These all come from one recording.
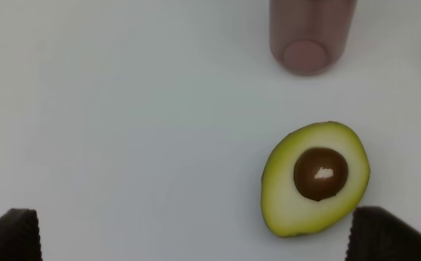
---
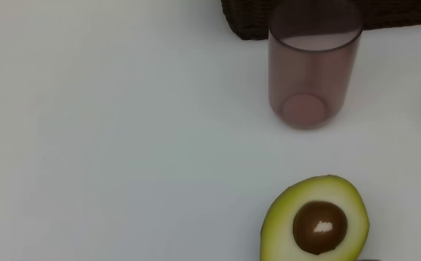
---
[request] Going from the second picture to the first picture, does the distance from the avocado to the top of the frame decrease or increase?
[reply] Decrease
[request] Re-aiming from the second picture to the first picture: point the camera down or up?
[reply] Down
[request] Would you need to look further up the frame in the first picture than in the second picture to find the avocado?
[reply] Yes
